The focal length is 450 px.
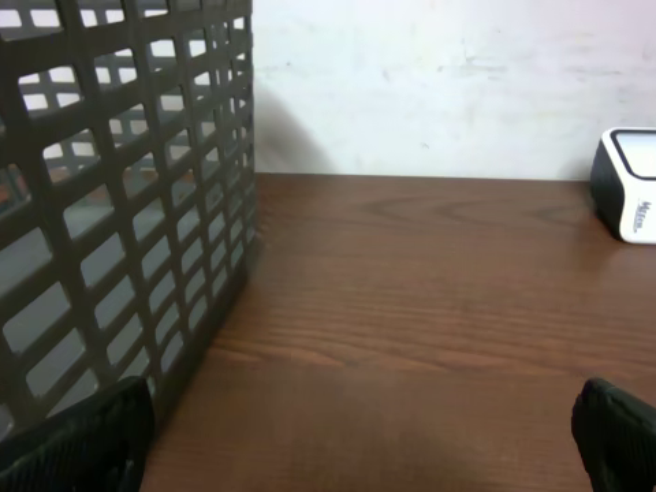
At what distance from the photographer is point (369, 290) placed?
1.313 ft

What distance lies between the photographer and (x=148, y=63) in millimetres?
208

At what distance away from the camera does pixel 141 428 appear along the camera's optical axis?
0.098 metres

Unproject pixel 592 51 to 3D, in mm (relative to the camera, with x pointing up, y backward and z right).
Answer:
(230, -499, 312)

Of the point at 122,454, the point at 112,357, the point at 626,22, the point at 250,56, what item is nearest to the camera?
the point at 122,454

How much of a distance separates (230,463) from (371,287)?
0.192m

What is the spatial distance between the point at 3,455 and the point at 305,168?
0.589 meters

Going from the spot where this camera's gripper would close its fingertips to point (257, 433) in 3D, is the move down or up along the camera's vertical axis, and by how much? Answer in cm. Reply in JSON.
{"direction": "down", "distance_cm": 8.5}

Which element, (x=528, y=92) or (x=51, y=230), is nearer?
(x=51, y=230)

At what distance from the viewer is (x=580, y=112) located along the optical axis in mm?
536

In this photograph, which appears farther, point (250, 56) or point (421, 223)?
point (421, 223)

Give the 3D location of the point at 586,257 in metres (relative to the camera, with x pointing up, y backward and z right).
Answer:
(-0.012, -0.424, 0.259)

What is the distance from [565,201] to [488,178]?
0.108 metres

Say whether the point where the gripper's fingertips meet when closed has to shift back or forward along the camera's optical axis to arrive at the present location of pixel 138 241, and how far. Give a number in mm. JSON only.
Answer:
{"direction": "forward", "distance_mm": 125}

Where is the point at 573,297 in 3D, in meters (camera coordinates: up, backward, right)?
(-0.045, -0.374, 0.216)

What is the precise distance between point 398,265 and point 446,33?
0.963 feet

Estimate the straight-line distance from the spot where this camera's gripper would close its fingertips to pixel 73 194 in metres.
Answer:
0.139

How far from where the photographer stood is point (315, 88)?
0.577 metres

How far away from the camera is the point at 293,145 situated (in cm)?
62.4

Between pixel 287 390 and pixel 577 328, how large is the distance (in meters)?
0.232

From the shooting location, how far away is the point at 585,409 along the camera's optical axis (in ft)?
0.289

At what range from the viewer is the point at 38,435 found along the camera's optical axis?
0.071 m

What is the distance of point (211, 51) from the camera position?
0.868ft

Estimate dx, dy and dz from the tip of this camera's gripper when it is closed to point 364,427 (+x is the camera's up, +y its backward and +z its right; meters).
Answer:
(-0.082, -0.186, 0.017)

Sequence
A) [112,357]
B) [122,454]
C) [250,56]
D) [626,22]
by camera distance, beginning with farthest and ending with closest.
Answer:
[626,22]
[250,56]
[112,357]
[122,454]

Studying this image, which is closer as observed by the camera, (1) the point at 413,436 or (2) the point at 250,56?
(1) the point at 413,436

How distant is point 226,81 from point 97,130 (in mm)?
129
